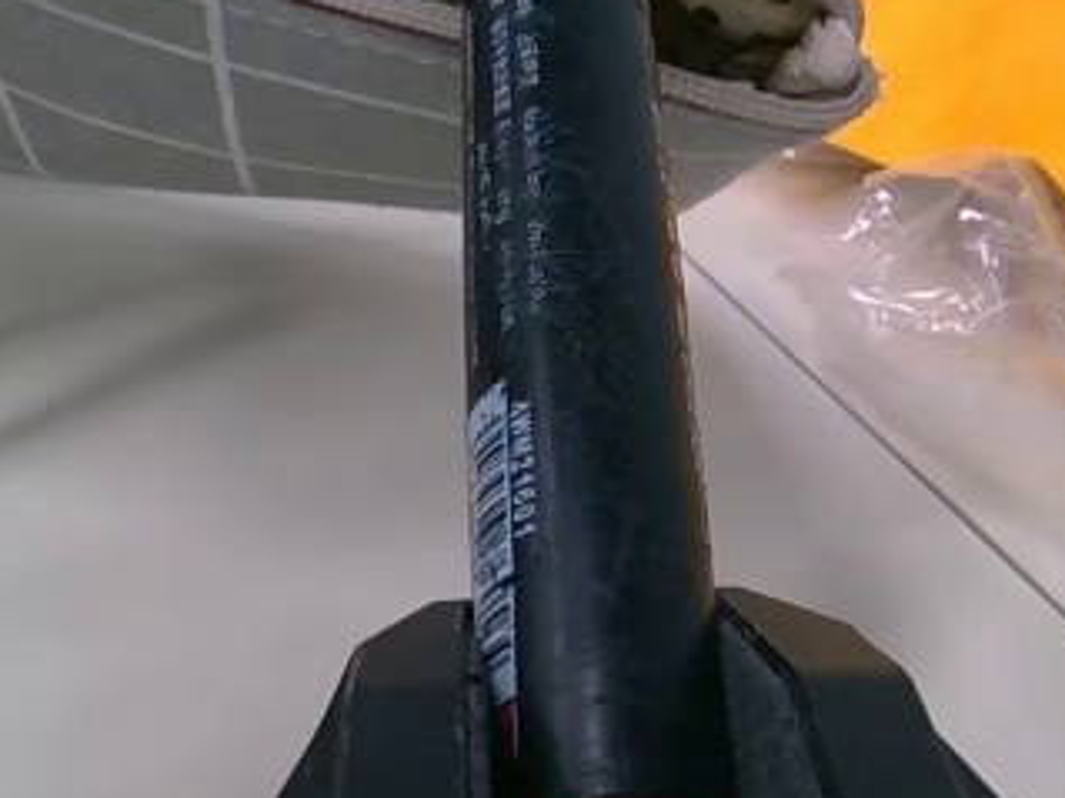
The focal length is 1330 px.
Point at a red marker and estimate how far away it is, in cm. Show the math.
Location: (582, 429)
Opposite edges: (468, 367), (685, 349)
Apparent span = sqrt((685 - 468)^2 + (367 - 349)^2) = 218 px
Physical span ≈ 1.7 cm
Distance = focal length * physical span / apparent span = 1330 * 1.7 / 218 = 10.4 cm
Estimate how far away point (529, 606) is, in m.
0.092
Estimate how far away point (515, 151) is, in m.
0.112
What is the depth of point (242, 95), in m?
0.182
